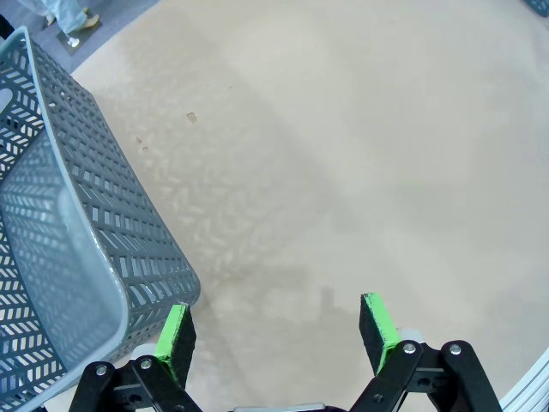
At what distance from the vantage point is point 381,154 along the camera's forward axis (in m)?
0.251

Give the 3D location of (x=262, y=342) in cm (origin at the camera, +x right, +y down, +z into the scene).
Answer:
(-0.9, 11.0, 23.9)

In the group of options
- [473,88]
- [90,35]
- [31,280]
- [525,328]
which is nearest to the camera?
[525,328]

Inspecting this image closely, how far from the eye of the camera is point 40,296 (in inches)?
10.64

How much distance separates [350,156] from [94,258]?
257 millimetres

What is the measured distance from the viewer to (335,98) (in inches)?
10.40

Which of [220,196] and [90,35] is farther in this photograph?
[90,35]

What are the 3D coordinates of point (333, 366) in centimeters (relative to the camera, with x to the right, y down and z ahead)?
(4.9, 13.0, 22.8)

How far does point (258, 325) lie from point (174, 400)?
17.7 cm

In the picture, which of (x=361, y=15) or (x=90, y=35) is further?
(x=90, y=35)

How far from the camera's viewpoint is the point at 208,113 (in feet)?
0.912

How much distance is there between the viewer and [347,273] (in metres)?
0.239

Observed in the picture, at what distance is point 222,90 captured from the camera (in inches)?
11.03

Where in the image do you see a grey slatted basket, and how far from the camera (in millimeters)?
[128,250], 169 millimeters

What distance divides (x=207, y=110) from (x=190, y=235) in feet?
0.385

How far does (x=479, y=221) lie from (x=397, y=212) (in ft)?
0.262

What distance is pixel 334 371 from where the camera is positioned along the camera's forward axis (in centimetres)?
22.7

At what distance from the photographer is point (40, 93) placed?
0.528 ft
